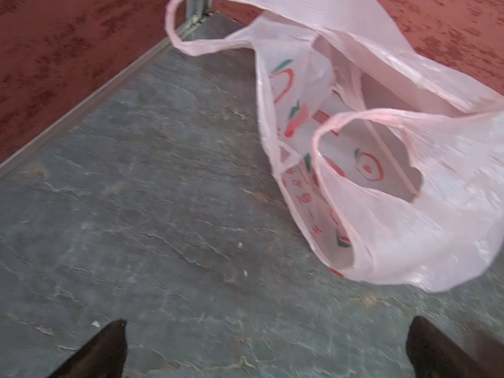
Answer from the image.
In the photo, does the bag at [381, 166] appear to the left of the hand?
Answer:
nope
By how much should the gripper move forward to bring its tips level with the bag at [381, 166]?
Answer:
Close to 334 millimeters.
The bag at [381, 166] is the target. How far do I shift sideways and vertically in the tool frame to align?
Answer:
Shift 181 millimeters right and 102 millimeters down.
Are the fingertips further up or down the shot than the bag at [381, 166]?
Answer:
In the shot, the fingertips appear further down.
